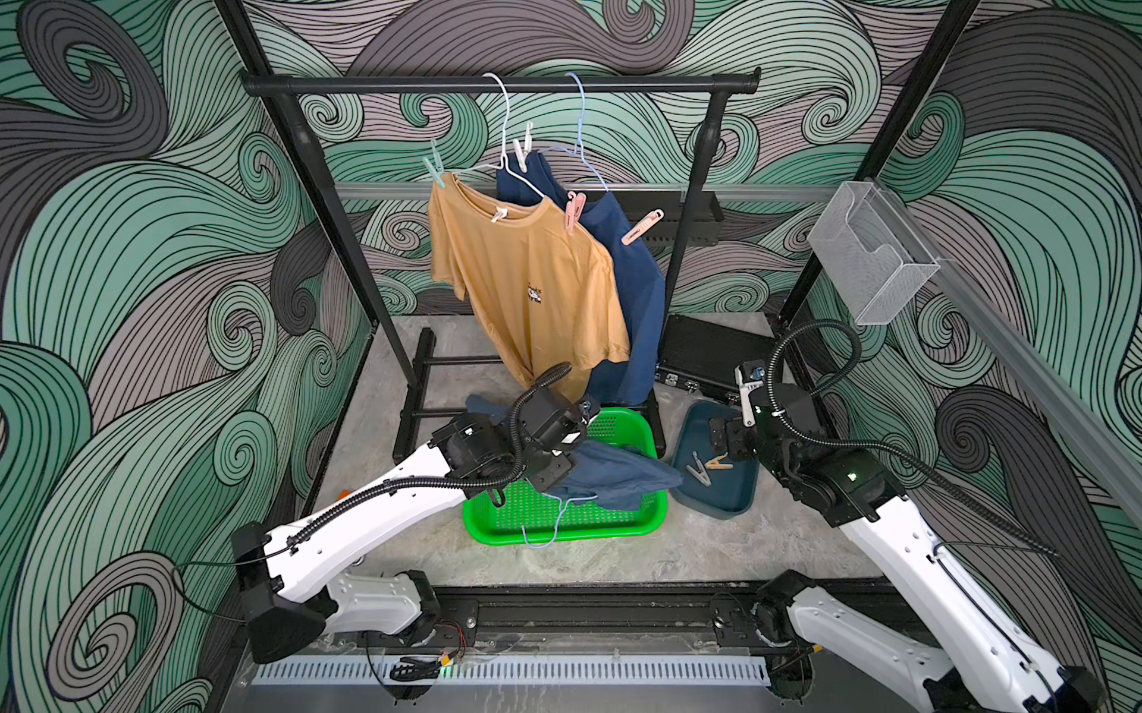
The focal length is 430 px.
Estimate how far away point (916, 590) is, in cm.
42.4
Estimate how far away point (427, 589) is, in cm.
67.4
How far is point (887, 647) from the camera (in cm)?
51.0
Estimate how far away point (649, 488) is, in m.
0.80
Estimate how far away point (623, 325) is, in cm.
70.3
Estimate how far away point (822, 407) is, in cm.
110.4
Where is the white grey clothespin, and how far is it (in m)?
(700, 472), 0.919 m
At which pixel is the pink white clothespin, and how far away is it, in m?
(644, 225), 0.583 m
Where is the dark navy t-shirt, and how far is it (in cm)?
(603, 216), 64.0 cm
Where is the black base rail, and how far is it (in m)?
(527, 620), 0.762 m
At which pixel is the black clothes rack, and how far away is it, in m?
(412, 413), 0.988 m
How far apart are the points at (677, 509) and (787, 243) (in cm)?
72.1
